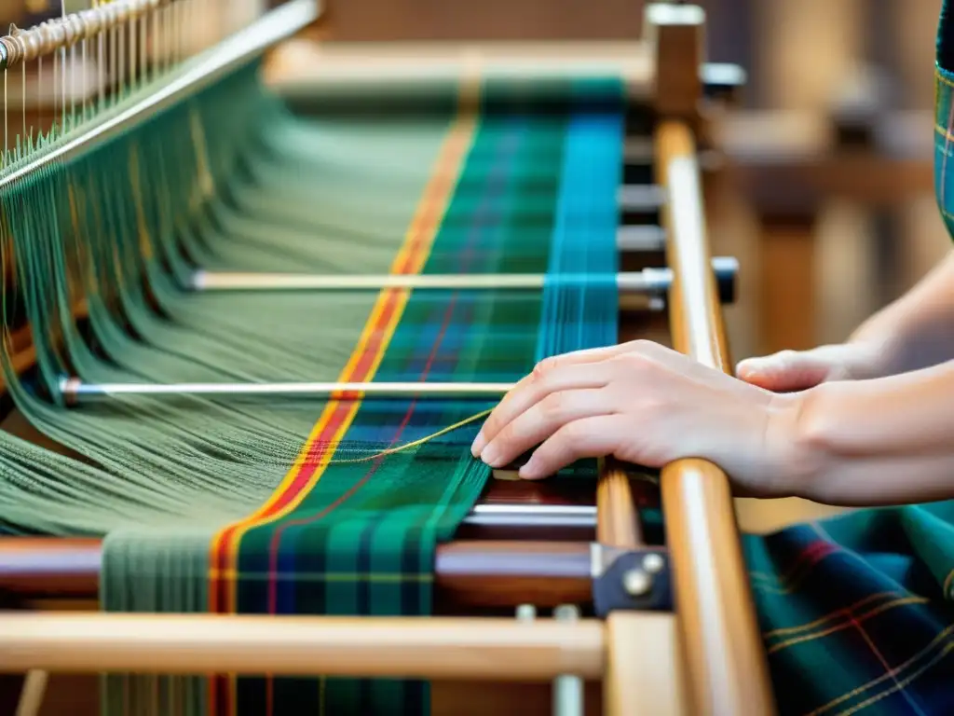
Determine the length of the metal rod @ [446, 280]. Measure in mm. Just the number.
350
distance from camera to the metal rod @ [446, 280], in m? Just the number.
1.243
